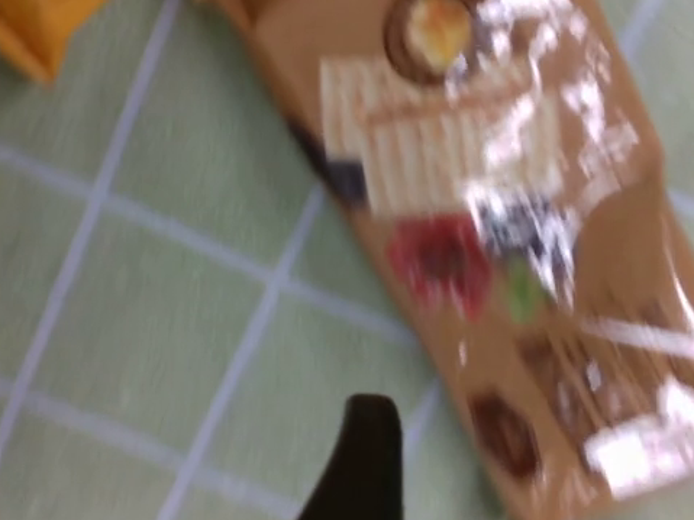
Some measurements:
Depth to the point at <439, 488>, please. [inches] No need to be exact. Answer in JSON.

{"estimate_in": 8}

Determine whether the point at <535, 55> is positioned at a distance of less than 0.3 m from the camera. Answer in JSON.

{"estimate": true}

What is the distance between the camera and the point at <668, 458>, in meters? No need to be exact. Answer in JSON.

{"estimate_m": 0.19}

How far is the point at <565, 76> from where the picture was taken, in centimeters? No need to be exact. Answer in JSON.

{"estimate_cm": 16}

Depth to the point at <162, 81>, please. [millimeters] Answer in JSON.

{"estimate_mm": 175}

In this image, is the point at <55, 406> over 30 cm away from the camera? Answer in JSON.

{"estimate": false}

